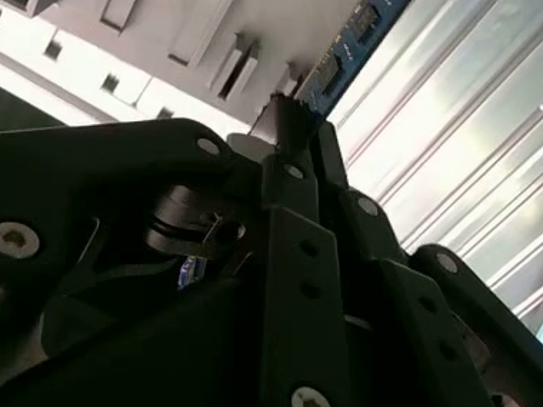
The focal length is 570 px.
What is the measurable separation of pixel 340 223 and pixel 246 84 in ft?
0.773

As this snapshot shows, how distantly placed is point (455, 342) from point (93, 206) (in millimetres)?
63

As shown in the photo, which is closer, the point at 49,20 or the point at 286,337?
the point at 286,337

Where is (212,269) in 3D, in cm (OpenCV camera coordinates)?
(-1.2, 1.3, 11.5)

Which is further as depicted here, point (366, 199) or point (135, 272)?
point (366, 199)

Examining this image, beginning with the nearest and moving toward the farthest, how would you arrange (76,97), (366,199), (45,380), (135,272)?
(45,380) → (135,272) → (366,199) → (76,97)

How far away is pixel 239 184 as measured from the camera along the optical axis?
120 mm

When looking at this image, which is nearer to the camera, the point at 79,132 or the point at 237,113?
the point at 79,132

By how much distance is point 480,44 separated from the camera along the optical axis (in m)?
0.339

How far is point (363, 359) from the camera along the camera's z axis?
3.62 inches

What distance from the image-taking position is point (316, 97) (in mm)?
163

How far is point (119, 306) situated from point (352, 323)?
41 mm

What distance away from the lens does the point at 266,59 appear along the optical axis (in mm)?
339

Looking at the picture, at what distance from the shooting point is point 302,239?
0.100 metres

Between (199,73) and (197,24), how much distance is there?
1.32 inches

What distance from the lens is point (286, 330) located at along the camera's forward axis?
0.078 meters

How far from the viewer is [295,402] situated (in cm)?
6.8

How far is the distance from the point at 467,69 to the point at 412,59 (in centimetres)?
3.5

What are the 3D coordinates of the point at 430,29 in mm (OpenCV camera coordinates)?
(94, -104, 334)

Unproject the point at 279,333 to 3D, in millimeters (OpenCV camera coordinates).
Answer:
(1, 17, 77)

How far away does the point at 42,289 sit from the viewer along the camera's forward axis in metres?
0.071

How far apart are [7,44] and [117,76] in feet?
0.228

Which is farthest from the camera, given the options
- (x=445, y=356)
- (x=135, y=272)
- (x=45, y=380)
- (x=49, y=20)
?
(x=49, y=20)
